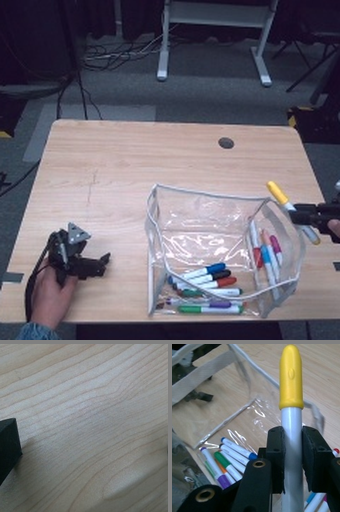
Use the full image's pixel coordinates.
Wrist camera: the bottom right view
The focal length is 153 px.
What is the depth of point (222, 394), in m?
0.462
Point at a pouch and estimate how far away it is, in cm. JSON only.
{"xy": [183, 382], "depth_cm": 26.8}
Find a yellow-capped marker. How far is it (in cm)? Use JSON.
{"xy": [291, 396], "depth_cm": 11.0}
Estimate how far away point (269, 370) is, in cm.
49.2
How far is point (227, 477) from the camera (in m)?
0.319
